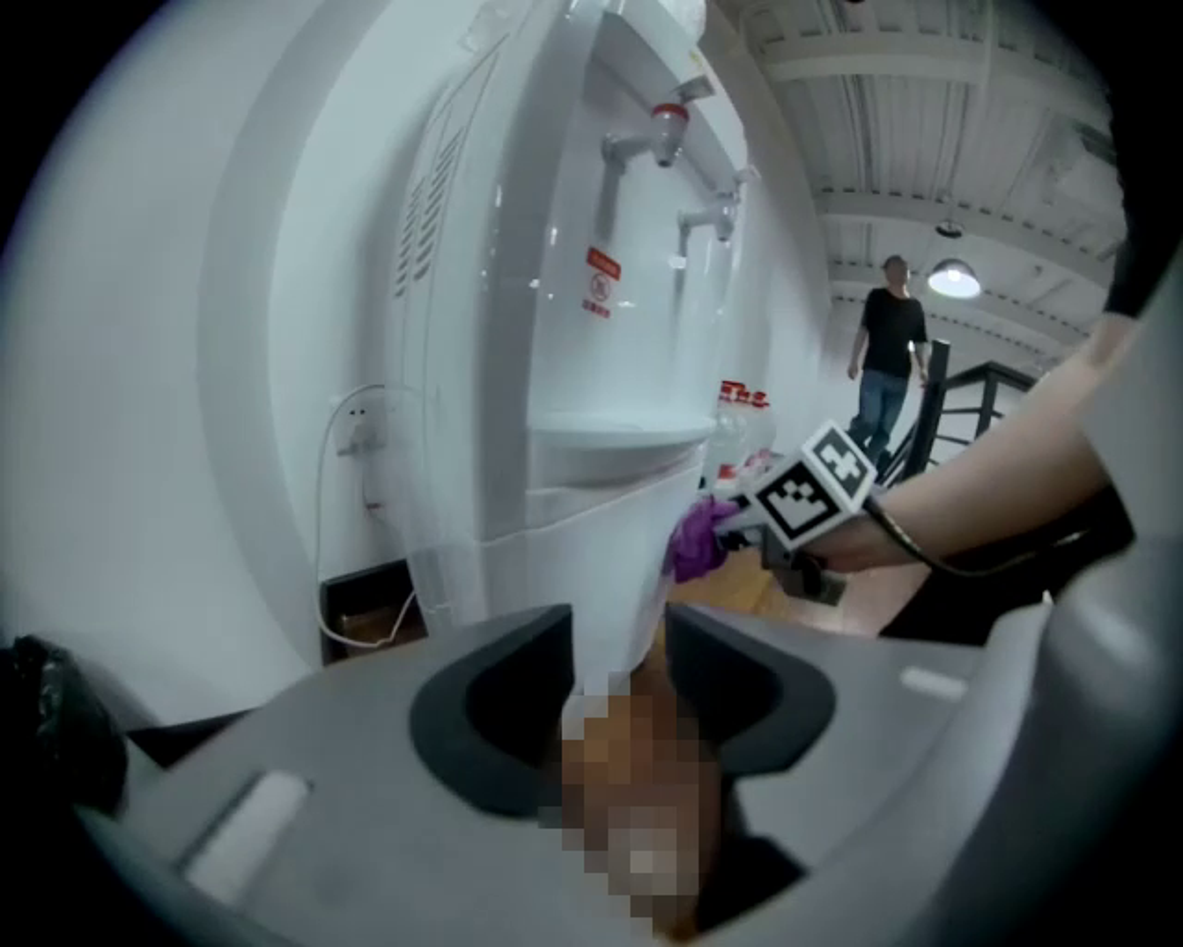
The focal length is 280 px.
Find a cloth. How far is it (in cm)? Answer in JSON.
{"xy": [695, 541], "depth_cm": 30.7}
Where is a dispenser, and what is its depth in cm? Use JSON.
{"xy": [553, 332], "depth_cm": 15.6}
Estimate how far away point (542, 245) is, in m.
0.10
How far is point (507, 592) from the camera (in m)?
0.15
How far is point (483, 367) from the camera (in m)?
0.10
